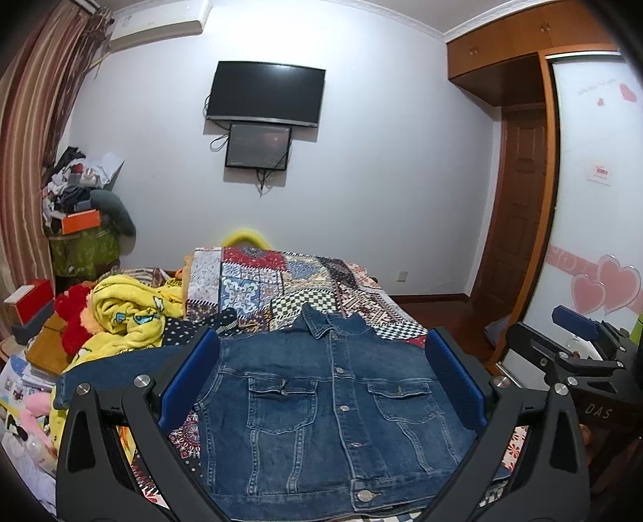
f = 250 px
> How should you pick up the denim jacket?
Grip it firmly by both shoulders and lift slowly so it doesn't drag the bedspread along.
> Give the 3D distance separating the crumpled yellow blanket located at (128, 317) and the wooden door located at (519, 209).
96.6 inches
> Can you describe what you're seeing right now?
A bedroom with a denim garment spread out on a patterned bedspread, piles of clothes and soft toys to the left, a screen mounted on the far wall, and a doorway and white sliding door on the right.
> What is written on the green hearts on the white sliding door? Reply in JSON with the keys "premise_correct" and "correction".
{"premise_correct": false, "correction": "The hearts on the white sliding door are pink, not green."}
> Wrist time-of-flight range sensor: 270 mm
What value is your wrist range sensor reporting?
My wrist range sensor reports 270 mm.
